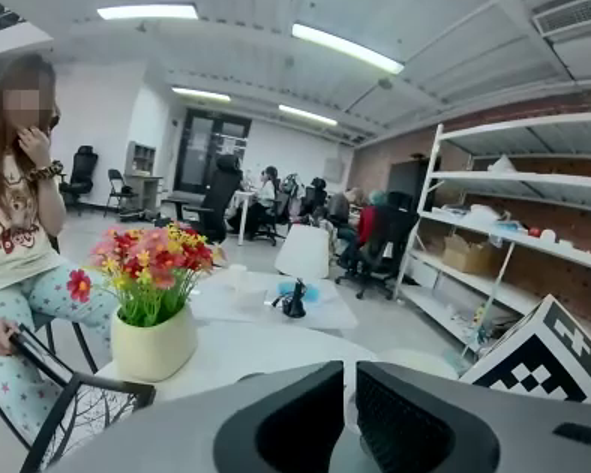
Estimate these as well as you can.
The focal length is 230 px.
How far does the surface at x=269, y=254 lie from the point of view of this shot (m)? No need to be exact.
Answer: 3.1 meters.
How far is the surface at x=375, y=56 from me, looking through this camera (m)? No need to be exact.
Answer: 1.9 meters.
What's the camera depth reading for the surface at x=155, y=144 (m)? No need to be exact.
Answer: 4.5 meters.
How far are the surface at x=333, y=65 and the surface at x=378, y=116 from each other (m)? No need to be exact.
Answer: 1.8 meters.
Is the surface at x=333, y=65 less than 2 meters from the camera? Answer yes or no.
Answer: No.
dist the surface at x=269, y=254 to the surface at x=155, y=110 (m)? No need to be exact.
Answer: 3.9 meters.
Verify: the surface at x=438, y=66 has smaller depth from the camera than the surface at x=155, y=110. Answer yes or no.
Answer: Yes.
